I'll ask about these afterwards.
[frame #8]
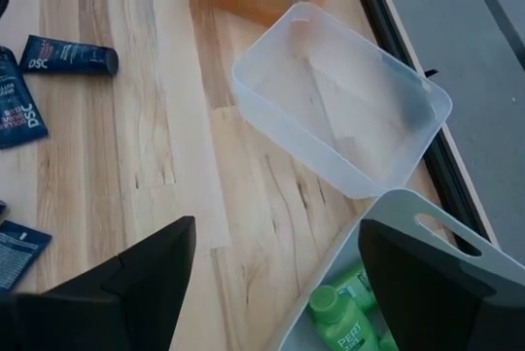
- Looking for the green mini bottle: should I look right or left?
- right
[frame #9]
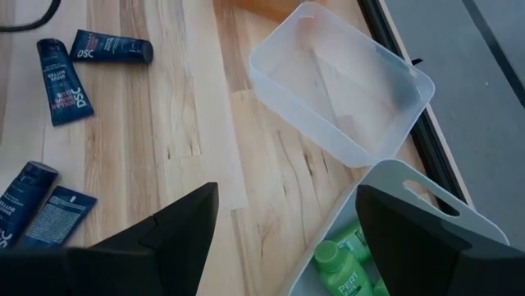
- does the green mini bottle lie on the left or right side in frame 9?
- right
